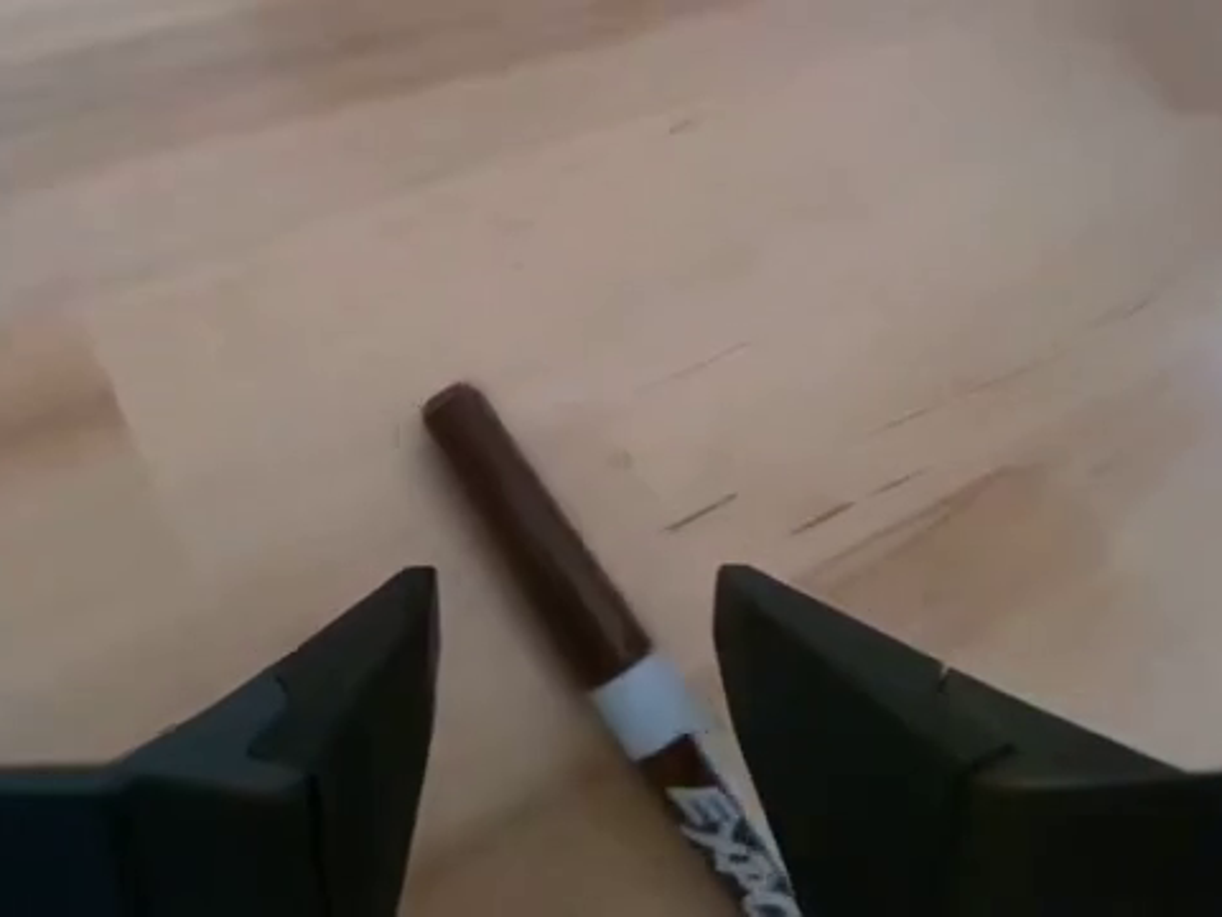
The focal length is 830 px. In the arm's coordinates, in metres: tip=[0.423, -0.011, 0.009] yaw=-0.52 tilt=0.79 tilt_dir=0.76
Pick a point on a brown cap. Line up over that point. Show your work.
Brown cap: at (548, 566)
Going straight down, the gripper lands at: (557, 626)
Gap right in the picture ≈ -0.001 m
Gap up in the picture ≈ 0.008 m
Picture right, in the arm's axes = (cos(yaw), sin(yaw)) = (cos(-0.52), sin(-0.52)) = (0.868, -0.497)
Picture up, in the arm's axes = (-sin(yaw), cos(yaw)) = (0.497, 0.868)
Move = gap right × picture right + gap up × picture up = -0.001 × (0.868, -0.497) + 0.008 × (0.497, 0.868) = (0.003, 0.007) m
Goal = tip + move = (0.423, -0.011) + (0.003, 0.007) = (0.426, -0.004) m
Distance to move = √(0.003² + 0.007²) = 0.008 m
Lined up to begin with (within 0.02 m)? 0.008 < 0.02, so yes
